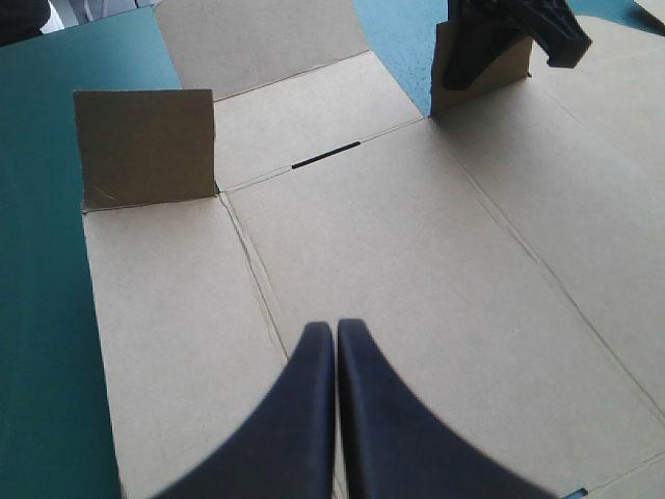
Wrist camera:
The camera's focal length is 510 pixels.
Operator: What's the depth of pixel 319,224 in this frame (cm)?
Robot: approx. 38.5 cm
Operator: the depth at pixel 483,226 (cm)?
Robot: approx. 37.2 cm
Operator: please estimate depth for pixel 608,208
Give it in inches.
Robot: approx. 14.7 in
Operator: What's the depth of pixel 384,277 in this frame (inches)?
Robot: approx. 13.8 in
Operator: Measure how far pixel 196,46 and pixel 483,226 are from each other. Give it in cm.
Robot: approx. 31.6 cm
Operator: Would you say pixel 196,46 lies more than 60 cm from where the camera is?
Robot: no
